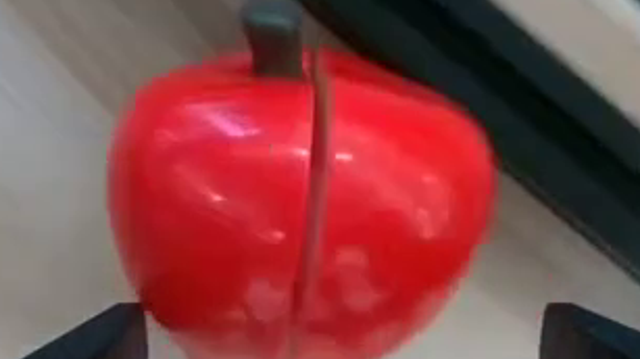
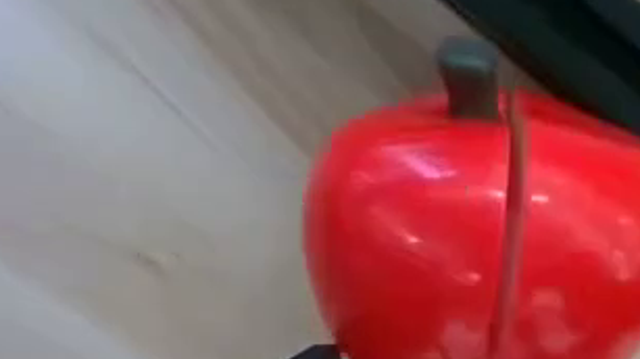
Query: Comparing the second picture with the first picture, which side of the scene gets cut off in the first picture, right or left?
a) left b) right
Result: a) left
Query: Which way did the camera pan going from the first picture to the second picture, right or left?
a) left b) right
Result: a) left
